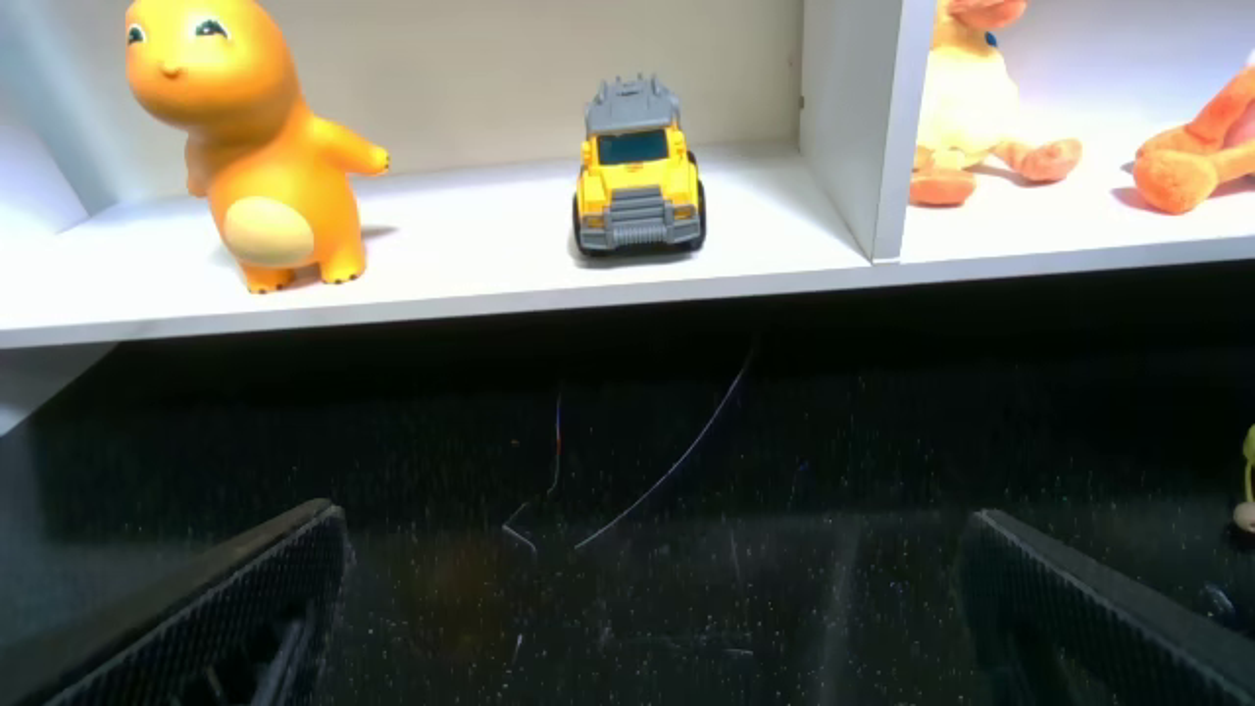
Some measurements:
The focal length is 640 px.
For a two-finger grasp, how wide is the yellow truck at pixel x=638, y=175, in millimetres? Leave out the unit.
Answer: 55
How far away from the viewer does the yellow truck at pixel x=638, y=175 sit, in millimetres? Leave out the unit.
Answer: 294
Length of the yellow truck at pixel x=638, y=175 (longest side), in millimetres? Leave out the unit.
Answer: 91
